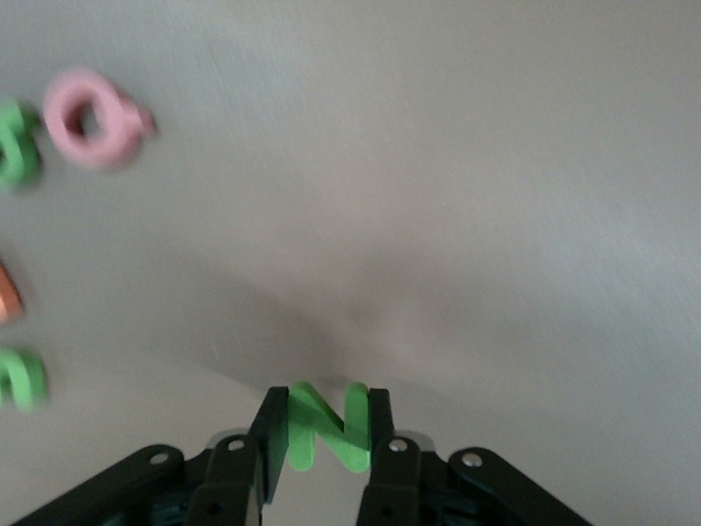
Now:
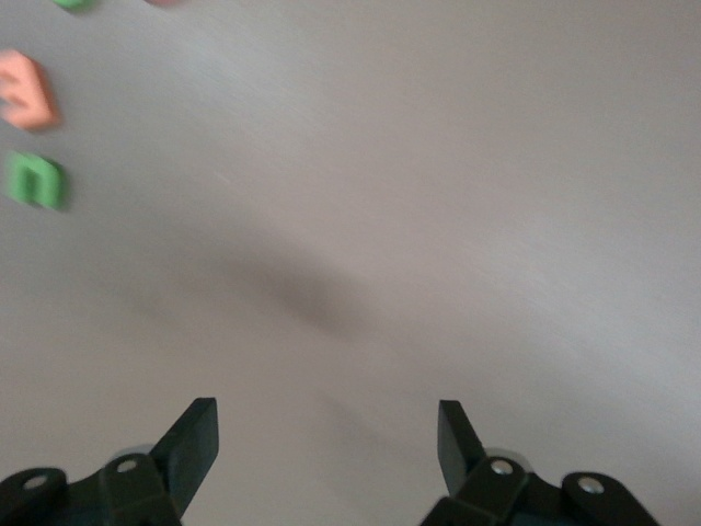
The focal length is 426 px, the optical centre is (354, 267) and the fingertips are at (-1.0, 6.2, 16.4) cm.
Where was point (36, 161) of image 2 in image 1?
[8, 359]
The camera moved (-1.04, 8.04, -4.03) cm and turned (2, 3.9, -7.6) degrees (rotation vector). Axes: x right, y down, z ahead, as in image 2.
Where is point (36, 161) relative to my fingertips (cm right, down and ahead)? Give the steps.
Match in image 1: (8, 359)
Lens distortion: small
With the camera's turn undone = (8, 359) rotated by (-2, -3.9, 7.6) degrees = (-57, 329)
Parallax in y = 329 − 161 = 168 px
Pixels from centre = 329 − 267 = 62 px
Depth = (focal length × move down − pixels from centre × move ahead) / parallax = (426 × 8.04 − 62 × (-4.03)) / 168 = (3425.04 − (-249.86)) / 168 = 3674.9 / 168 = 21.9 cm
Right of the camera ≈ -16.5 cm
Down from the camera ≈ -5.5 cm
Offset = (right, down, depth) − fingertips = (-16.5, -5.5, 21.9) − (-1.0, 6.2, 16.4) = (-15.5, -11.7, 5.5) cm
Between the fingers? no
